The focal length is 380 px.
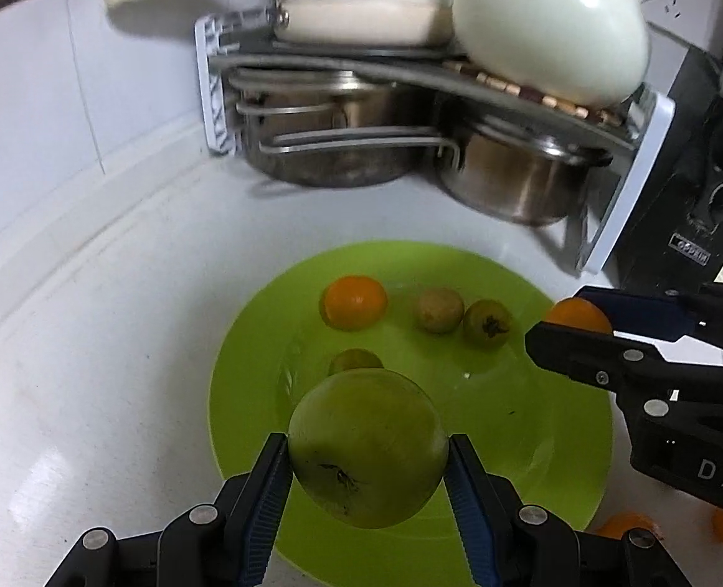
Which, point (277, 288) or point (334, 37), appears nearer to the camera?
point (277, 288)

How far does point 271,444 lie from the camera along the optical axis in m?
0.101

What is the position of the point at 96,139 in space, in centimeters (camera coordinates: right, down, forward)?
(-24.3, -15.2, 27.4)

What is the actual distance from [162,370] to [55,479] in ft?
0.323

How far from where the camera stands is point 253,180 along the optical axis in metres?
0.365

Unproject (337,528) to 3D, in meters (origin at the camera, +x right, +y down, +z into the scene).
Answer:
(-0.010, 0.098, 0.139)

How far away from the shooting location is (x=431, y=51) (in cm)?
26.8

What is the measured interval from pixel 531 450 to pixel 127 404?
0.748ft

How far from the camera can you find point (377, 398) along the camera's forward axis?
0.097 meters

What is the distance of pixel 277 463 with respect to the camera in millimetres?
92

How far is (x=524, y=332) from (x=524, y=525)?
0.588 ft

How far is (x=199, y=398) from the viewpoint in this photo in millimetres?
195

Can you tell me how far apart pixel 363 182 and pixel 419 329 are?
18.0 centimetres

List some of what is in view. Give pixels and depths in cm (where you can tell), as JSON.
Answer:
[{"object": "white counter", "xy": [28, 419]}, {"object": "green plate", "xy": [558, 439], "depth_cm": 17.5}, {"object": "big green fruit", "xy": [368, 447], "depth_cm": 8.9}]

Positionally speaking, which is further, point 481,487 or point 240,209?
point 240,209

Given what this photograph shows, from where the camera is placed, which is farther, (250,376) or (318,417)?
(250,376)

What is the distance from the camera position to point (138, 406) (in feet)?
0.615

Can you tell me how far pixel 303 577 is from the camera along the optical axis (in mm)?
133
